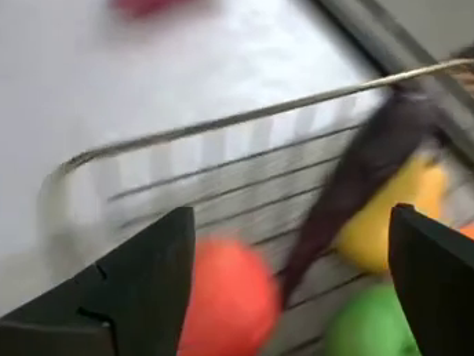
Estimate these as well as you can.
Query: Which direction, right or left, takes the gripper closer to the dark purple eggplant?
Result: right
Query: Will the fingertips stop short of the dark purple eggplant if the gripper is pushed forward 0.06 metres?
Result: Yes.
